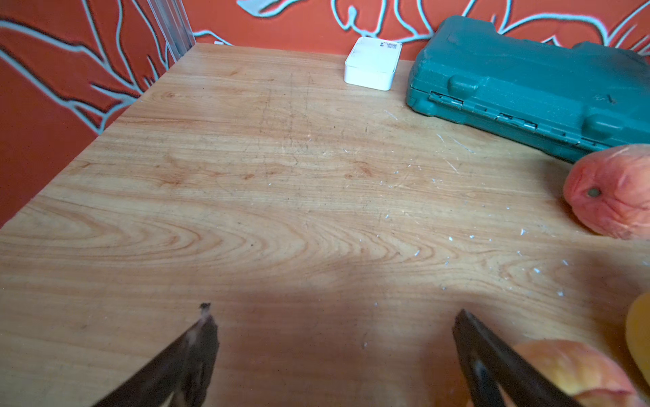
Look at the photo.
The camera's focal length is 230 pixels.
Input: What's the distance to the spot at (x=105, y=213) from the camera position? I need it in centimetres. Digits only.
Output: 19.4
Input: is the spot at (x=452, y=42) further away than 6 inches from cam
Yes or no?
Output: yes
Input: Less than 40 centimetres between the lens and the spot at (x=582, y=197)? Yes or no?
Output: yes
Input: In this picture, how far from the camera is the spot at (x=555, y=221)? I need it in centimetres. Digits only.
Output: 19.8
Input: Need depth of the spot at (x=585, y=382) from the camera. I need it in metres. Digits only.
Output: 0.088
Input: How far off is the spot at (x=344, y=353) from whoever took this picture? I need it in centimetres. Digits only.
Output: 13.9
